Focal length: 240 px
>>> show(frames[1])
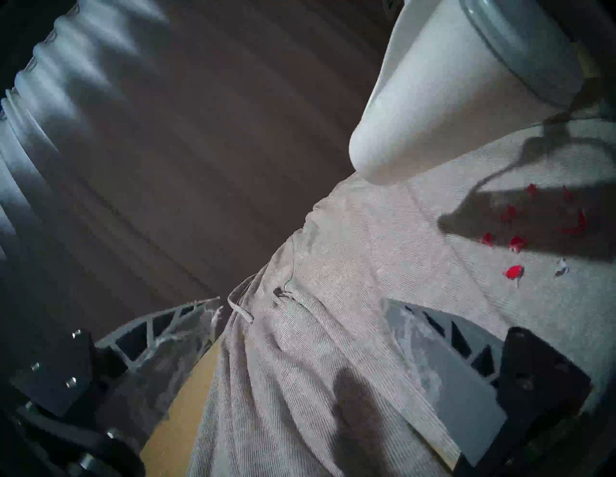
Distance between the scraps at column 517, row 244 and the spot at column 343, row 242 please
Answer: 19.9 cm
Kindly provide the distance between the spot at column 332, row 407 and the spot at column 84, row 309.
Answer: 148.0 cm
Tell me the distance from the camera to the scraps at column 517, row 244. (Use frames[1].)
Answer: 10.2 cm
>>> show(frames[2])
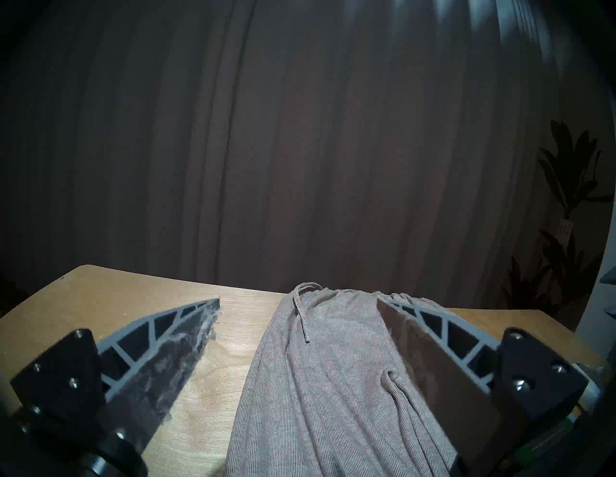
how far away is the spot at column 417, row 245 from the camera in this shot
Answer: 114.1 cm
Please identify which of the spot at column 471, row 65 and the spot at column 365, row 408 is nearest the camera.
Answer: the spot at column 365, row 408
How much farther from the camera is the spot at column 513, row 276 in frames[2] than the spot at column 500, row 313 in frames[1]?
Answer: 100.7 cm
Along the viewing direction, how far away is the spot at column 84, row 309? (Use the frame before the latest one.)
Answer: 100.6 cm
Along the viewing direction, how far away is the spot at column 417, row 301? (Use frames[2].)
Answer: 46.6 cm
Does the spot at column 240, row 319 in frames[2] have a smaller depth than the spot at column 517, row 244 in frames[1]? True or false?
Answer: false
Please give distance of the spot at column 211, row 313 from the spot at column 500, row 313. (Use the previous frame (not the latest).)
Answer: 12.6 cm
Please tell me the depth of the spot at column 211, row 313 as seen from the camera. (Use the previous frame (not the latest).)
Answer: 9.8 cm
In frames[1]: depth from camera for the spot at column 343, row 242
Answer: 29.2 cm
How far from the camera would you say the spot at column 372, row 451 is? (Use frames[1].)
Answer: 8.7 cm
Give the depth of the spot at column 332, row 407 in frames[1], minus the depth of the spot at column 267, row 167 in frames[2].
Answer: -89.1 cm
